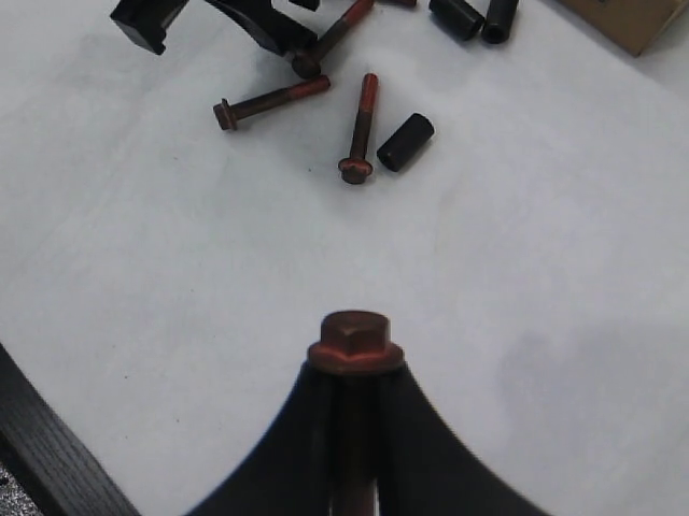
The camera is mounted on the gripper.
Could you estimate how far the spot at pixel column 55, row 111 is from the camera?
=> 30 centimetres
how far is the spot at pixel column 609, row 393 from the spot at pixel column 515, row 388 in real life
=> 4 centimetres
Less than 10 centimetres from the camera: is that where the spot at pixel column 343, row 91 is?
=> No
